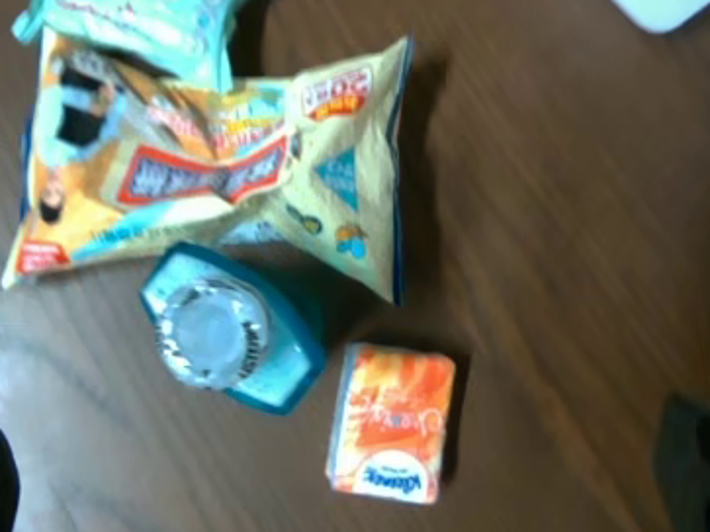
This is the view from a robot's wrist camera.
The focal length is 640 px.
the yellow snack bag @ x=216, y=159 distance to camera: 32.0 cm
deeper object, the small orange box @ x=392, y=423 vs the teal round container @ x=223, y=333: The small orange box
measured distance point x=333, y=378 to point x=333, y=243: 8.9 cm
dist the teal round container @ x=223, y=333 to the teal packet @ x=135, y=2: 22.5 cm
